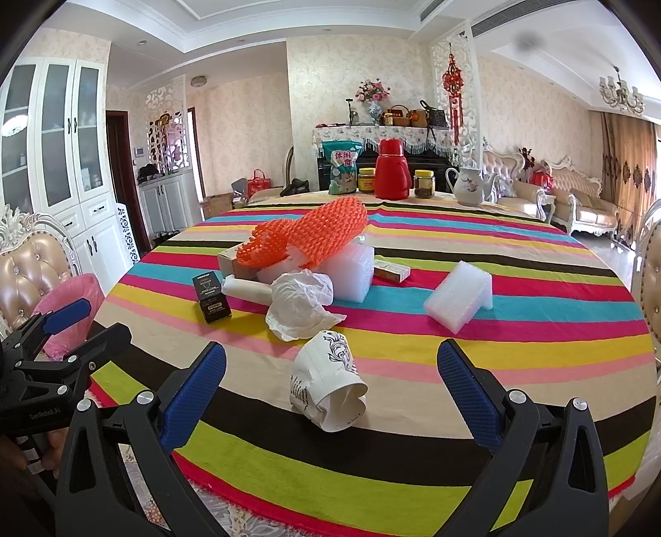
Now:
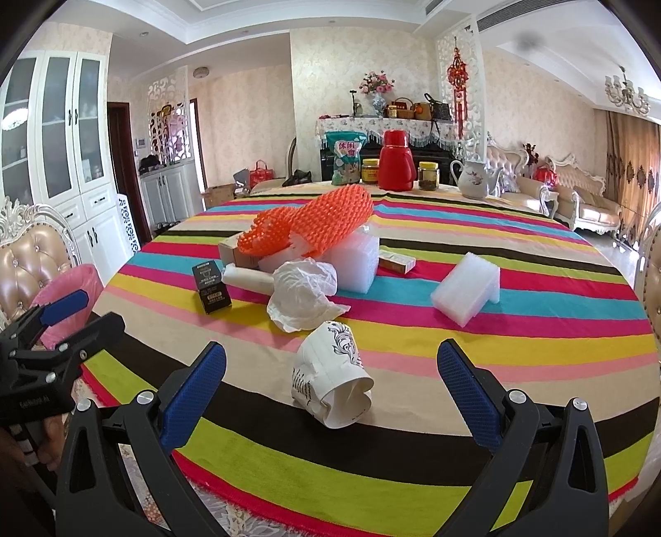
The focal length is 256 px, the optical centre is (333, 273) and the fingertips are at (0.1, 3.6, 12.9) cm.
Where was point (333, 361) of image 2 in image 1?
[328, 368]
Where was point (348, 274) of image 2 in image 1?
[343, 284]
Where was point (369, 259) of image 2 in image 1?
[364, 269]
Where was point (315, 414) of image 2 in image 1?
[312, 418]
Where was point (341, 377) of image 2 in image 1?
[335, 383]
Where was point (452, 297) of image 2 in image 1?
[445, 305]
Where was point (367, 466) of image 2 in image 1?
[364, 467]
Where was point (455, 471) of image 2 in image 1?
[451, 471]
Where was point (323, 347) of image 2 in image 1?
[319, 355]
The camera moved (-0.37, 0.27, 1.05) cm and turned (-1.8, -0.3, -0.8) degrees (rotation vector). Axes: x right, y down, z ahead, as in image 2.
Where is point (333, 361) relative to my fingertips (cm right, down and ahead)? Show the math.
In image 1: (328, 368)
Lens distortion: small
Corrected for the turn = (328, 368) rotated by (1.8, 0.3, 0.8) degrees = (328, 359)
Disparity in x = 328 - 333 = -5 px, too small to triangulate
Depth: about 17.5 cm
Right of the camera: about 0.0 cm
Down from the camera: about 6.3 cm
Offset = (right, down, depth) - fingertips = (0.0, 6.3, 17.5) - (0.1, 3.6, 12.9) = (-0.1, 2.7, 4.6) cm
Between the fingers? no
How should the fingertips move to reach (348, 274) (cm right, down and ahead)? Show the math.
In image 1: (343, 284)
Lens distortion: small
Corrected for the turn = (343, 284) rotated by (1.8, 0.3, 0.8) degrees = (344, 276)
Disparity in x = 344 - 348 = -4 px, too small to triangulate
Depth: about 33.3 cm
Right of the camera = (x - centre x) * depth / focal length = (348 - 333) * 33.3 / 256 = 2.0 cm
Down from the camera = (y - centre y) * depth / focal length = (274 - 273) * 33.3 / 256 = 0.1 cm
Offset = (right, down, depth) - fingertips = (2.0, 0.1, 33.3) - (0.1, 3.6, 12.9) = (1.9, -3.5, 20.4) cm
Between the fingers? no
